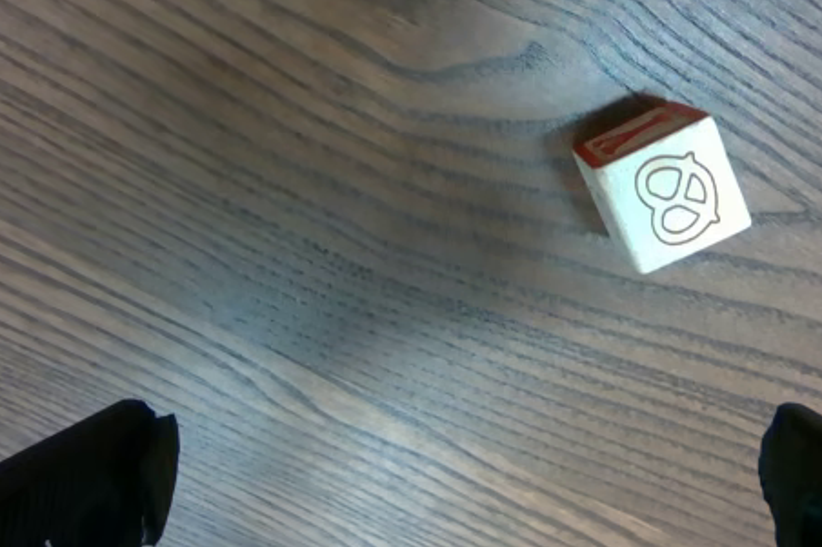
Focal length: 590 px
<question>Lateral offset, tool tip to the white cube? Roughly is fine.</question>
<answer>Right 50 mm</answer>
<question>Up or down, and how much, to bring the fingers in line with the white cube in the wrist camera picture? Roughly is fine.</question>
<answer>Up 24 mm</answer>
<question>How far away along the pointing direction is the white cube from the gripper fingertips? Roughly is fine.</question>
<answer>60 mm</answer>
